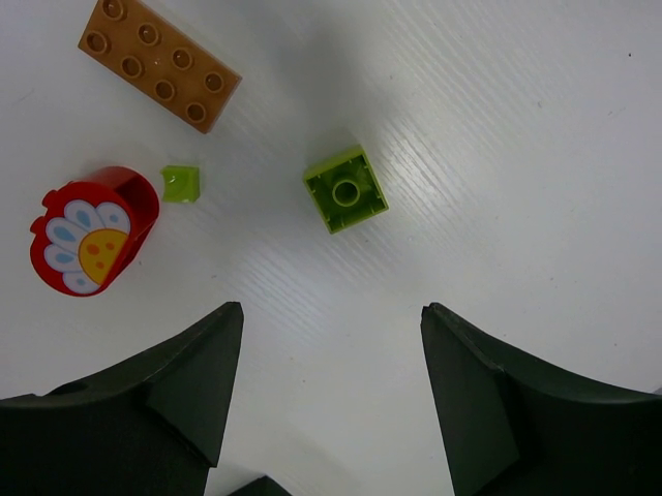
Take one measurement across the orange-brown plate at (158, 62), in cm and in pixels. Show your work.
Physical size: about 3.2 cm
Edge pixels: (138, 89), (178, 30)
Apparent size = sqrt((178 - 138)^2 + (89 - 30)^2) = 71 px
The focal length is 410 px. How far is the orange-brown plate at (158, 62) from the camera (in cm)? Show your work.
Distance from the camera = focal length * physical size / apparent size = 410 * 3.2 / 71 = 18.5 cm
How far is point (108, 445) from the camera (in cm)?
6.2
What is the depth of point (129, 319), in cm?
24.4
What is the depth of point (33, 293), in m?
0.234
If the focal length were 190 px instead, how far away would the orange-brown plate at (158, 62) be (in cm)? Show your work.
Distance from the camera = focal length * physical size / apparent size = 190 * 3.2 / 71 = 8.6 cm
